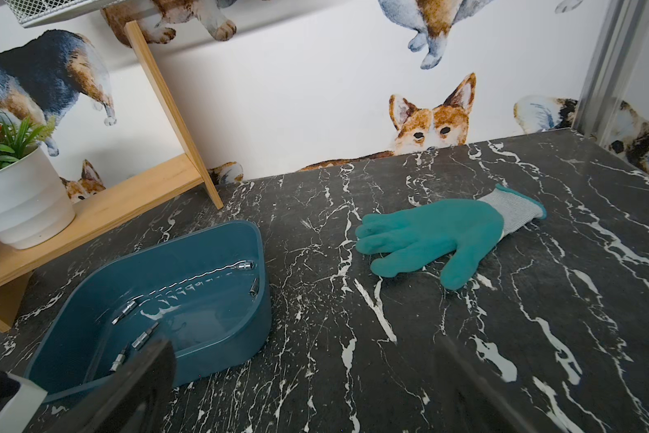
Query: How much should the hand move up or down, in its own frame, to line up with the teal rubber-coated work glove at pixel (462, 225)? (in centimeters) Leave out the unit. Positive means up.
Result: -9.4
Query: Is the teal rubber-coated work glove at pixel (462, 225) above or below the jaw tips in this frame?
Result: above
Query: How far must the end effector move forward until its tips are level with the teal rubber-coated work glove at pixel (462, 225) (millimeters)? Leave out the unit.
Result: 222
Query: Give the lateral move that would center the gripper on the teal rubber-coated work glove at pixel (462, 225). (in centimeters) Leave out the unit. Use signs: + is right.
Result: 19.0
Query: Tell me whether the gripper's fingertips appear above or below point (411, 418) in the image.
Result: above
